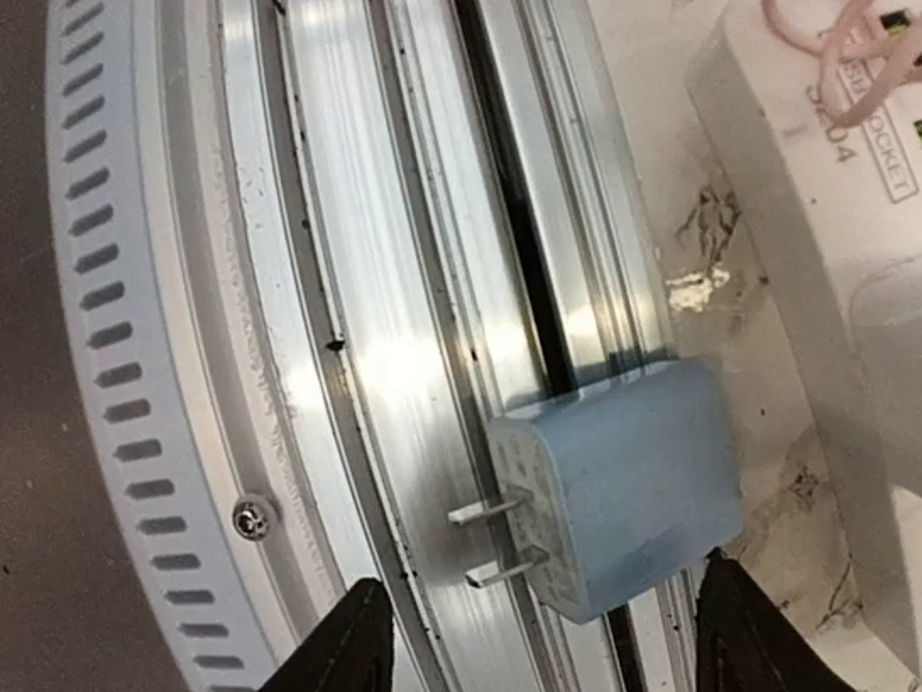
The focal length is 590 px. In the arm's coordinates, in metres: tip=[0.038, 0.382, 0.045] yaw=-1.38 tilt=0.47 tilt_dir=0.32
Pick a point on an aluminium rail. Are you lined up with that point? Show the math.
Aluminium rail: at (354, 281)
Going straight down, the gripper lands at: (537, 583)
Error right in the picture ~ -0.041 m
Error up in the picture ~ 0.059 m
Picture right, in the arm's axes = (cos(yaw), sin(yaw)) = (cos(-1.38), sin(-1.38)) = (0.190, -0.982)
Picture up, in the arm's axes = (-sin(yaw), cos(yaw)) = (0.982, 0.190)
Move = error right * picture right + error up * picture up = -0.041 * (0.190, -0.982) + 0.059 * (0.982, 0.190) = (0.050, 0.051) m
Target = tip + move = (0.038, 0.382) + (0.050, 0.051) = (0.088, 0.433) m
Distance to move = sqrt(0.050**2 + 0.051**2) = 0.071 m
Lined up (within 0.02 m)? 0.071 >= 0.02, so no
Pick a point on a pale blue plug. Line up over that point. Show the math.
Pale blue plug: at (618, 476)
Going straight down, the gripper lands at: (537, 583)
Error right in the picture ~ 0.015 m
Error up in the picture ~ 0.023 m
Picture right, in the arm's axes = (cos(yaw), sin(yaw)) = (cos(-1.38), sin(-1.38)) = (0.190, -0.982)
Picture up, in the arm's axes = (-sin(yaw), cos(yaw)) = (0.982, 0.190)
Move = error right * picture right + error up * picture up = 0.015 * (0.190, -0.982) + 0.023 * (0.982, 0.190) = (0.025, -0.010) m
Target = tip + move = (0.038, 0.382) + (0.025, -0.010) = (0.063, 0.372) m
Distance to move = sqrt(0.025**2 + (-0.010)**2) = 0.027 m
Lined up before moving (within 0.02 m)? 0.027 >= 0.02, so no
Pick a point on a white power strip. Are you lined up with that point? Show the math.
White power strip: at (812, 146)
Going straight down, the gripper lands at: (537, 583)
Error right in the picture ~ 0.049 m
Error up in the picture ~ 0.079 m
Picture right, in the arm's axes = (cos(yaw), sin(yaw)) = (cos(-1.38), sin(-1.38)) = (0.190, -0.982)
Picture up, in the arm's axes = (-sin(yaw), cos(yaw)) = (0.982, 0.190)
Move = error right * picture right + error up * picture up = 0.049 * (0.190, -0.982) + 0.079 * (0.982, 0.190) = (0.087, -0.033) m
Target = tip + move = (0.038, 0.382) + (0.087, -0.033) = (0.125, 0.349) m
Distance to move = sqrt(0.087**2 + (-0.033)**2) = 0.093 m
Lined up (within 0.02 m)? 0.093 >= 0.02, so no
